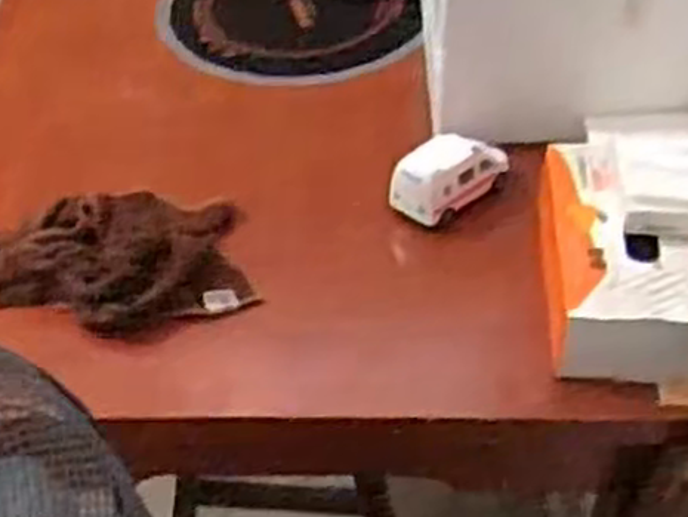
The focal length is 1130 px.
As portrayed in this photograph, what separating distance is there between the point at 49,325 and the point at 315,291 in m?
0.218

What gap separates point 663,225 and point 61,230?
1.526 ft

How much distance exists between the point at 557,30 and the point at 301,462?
690mm

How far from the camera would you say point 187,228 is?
0.960 m

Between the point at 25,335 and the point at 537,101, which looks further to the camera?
the point at 537,101

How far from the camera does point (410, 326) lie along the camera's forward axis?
899 millimetres

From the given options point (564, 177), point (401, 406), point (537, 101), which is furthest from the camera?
point (537, 101)

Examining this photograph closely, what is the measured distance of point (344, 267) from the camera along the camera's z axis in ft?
3.123

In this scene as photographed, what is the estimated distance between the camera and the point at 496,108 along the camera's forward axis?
3.439 feet

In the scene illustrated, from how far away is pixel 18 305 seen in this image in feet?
2.922

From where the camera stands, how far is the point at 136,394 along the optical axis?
0.817 m

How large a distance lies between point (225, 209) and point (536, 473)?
20.23 inches

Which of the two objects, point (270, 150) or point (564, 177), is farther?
point (270, 150)

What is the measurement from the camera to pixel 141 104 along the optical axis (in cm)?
104.6

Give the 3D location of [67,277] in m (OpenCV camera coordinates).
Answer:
(-0.226, 0.015, 0.907)

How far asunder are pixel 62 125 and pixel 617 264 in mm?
493

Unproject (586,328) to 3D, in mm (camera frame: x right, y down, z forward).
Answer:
(190, 57, 940)

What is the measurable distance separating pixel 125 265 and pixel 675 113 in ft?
1.579

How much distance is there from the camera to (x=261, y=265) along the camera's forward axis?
94.5cm

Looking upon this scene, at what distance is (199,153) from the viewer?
1.026 meters

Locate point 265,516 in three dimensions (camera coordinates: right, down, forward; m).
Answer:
(-0.106, 0.350, 1.517)

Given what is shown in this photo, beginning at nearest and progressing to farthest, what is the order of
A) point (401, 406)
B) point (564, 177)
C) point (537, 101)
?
point (401, 406) < point (564, 177) < point (537, 101)

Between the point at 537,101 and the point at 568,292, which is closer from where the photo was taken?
the point at 568,292
